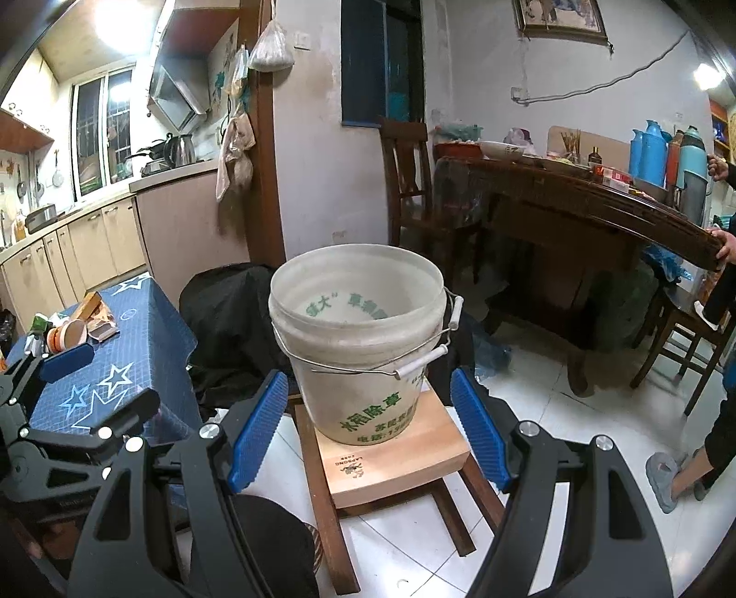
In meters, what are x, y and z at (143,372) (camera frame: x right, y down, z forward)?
(-0.305, 0.092, 0.277)

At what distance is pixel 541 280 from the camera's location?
0.93 meters

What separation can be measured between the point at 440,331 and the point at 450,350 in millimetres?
575

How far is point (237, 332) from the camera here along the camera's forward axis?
0.86 metres

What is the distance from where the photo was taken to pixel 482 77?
1.27 meters

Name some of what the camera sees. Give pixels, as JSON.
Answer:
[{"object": "wooden stool", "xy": [322, 483]}]

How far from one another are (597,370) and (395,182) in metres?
1.33

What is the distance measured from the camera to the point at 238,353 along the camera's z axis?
0.89m

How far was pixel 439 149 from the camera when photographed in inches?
58.42

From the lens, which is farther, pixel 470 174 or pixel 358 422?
pixel 470 174

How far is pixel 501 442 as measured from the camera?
0.236ft

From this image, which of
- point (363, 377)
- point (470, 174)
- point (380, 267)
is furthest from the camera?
point (470, 174)

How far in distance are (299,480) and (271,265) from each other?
0.86 metres

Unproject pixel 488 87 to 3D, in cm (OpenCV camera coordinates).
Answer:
(74.9, -138.0, 127.7)

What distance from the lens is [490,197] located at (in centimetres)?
69.5

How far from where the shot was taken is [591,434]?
648 mm

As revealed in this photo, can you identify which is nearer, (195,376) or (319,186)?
(195,376)

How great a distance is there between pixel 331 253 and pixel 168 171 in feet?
3.14
